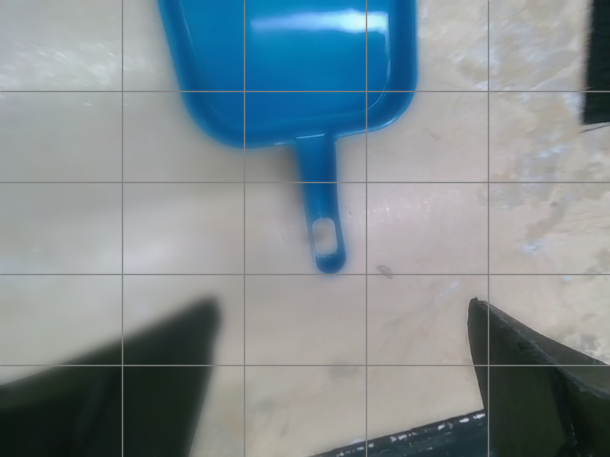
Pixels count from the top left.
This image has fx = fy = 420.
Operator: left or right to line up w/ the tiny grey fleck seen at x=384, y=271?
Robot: Right.
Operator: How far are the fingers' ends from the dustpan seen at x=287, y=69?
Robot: Around 13.5cm.
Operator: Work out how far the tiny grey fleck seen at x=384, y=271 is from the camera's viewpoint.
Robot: Around 27.5cm.
